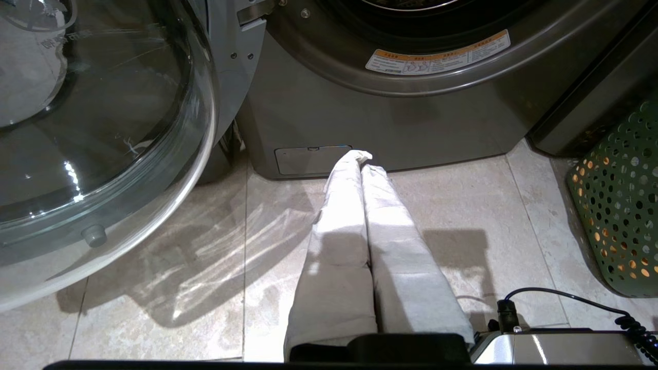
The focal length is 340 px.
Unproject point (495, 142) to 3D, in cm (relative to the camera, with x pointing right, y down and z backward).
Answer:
(36.4, -10.2, -72.7)

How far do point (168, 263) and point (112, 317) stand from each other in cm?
14.1

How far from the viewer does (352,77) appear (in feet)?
1.711

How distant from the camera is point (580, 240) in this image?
725 millimetres

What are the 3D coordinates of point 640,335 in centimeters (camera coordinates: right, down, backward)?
(38.8, 18.3, -41.2)

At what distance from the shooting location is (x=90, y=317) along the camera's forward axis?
657 mm

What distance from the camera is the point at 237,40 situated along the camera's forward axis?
0.353 meters

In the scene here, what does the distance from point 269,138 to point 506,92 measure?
434mm

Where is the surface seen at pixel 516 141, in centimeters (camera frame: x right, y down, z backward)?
(42.2, -10.7, -74.9)

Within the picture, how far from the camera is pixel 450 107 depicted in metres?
0.593

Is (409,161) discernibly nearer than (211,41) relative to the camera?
No

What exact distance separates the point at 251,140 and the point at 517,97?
0.503m

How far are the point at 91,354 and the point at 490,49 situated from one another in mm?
891

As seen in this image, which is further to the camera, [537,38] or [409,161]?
[409,161]

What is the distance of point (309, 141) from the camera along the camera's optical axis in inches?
25.41

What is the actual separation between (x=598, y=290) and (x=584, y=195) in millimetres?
201

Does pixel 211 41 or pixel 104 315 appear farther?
pixel 104 315

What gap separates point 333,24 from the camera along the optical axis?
1.524 ft

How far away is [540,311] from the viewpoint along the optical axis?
66.5cm

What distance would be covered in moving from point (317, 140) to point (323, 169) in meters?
0.108

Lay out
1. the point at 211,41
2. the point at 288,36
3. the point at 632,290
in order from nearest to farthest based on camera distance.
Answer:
the point at 211,41 → the point at 288,36 → the point at 632,290

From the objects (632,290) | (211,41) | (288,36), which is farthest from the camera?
(632,290)

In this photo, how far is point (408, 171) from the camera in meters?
0.797
